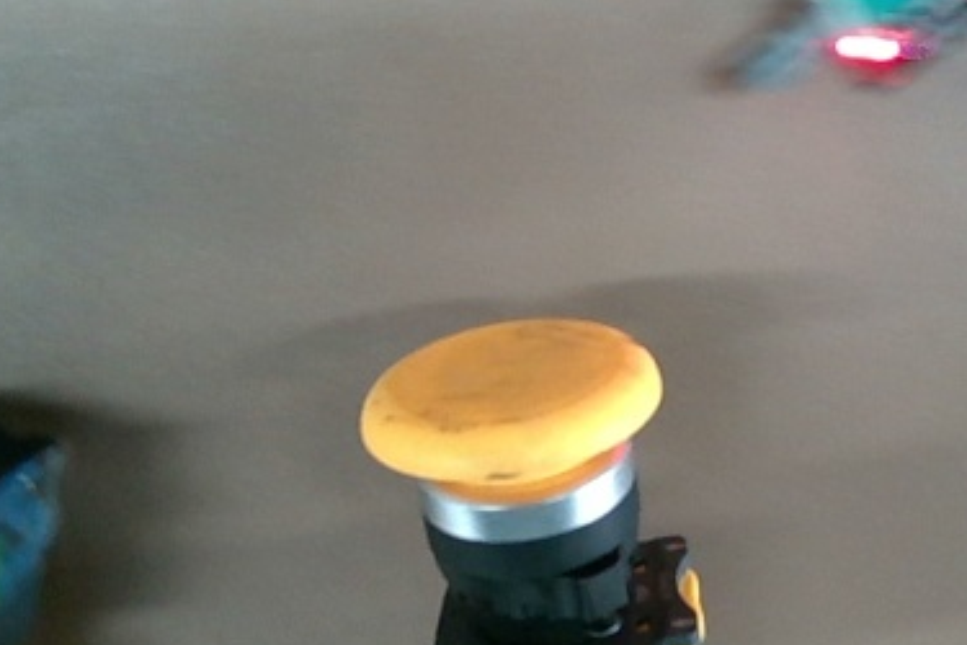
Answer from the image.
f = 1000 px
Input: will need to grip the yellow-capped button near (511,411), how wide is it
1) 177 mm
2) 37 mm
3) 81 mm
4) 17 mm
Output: 2
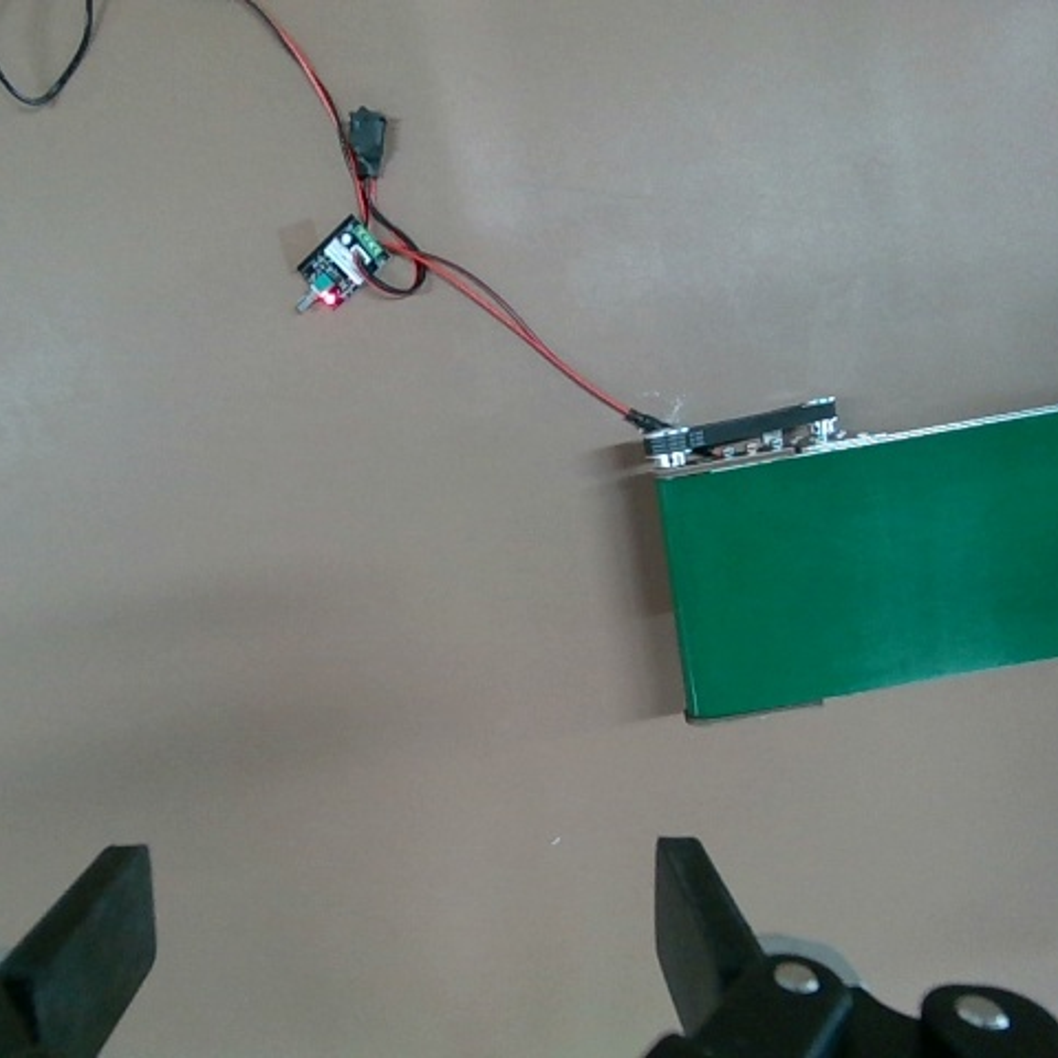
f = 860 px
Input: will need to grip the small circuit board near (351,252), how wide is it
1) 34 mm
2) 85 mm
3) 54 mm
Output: 1
